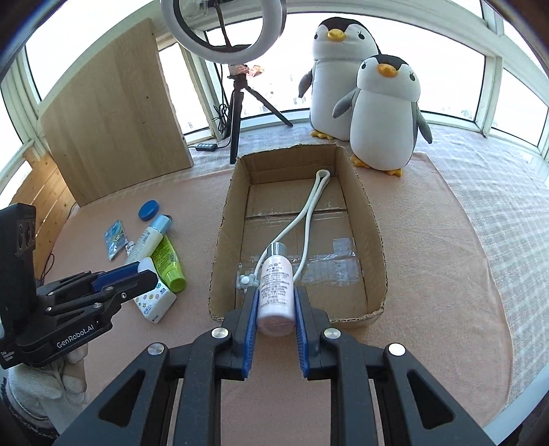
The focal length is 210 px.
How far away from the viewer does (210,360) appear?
61 mm

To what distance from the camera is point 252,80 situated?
1.403 ft

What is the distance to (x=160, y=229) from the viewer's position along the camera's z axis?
1.005 feet

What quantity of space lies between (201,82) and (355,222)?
0.454 metres

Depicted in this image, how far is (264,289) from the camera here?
4.28 inches

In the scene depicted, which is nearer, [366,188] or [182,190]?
[366,188]

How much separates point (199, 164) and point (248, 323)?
46.2cm

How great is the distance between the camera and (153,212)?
0.376m

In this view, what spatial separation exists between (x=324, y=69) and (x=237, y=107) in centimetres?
19.4

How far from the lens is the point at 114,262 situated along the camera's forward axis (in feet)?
1.088

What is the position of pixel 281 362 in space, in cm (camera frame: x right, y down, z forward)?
(0.6, 13.3, 20.1)

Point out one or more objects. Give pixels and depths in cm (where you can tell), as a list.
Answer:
- wooden board [113,117]: 34.4 cm
- tripod [237,113]: 37.8 cm
- grey cap [277,249]

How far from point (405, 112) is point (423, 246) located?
0.657 feet

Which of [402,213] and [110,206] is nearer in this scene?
[402,213]

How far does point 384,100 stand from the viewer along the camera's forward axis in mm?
233

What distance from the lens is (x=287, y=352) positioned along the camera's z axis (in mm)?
206

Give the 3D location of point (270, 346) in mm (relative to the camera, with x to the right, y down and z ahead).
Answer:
(-5, 120, 213)

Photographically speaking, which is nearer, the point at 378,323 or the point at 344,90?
the point at 378,323
